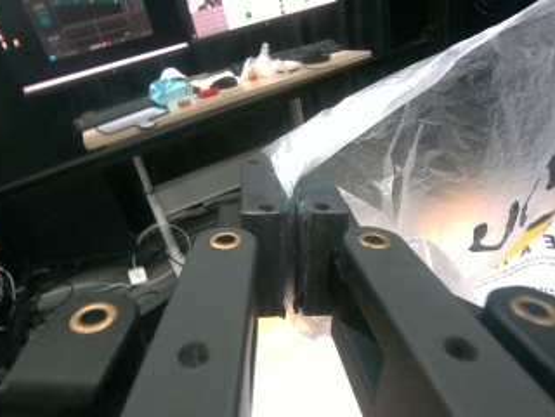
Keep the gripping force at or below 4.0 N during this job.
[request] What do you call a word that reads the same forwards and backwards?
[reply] A palindrome
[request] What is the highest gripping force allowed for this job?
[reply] The highest gripping force allowed is 4.0 N.
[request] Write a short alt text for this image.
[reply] Black gripper holding a clear plastic bag
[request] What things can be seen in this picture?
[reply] There is a dark gripper, a clear plastic bag with printing, a wooden desk with assorted items, lit screens and some cables.
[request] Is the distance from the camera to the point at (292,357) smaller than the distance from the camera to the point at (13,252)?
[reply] yes
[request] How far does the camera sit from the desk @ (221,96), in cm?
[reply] 118cm
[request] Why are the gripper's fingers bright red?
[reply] The gripper's fingers aren't red; they are black or dark grey.
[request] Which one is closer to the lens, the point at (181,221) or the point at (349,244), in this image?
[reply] the point at (349,244)
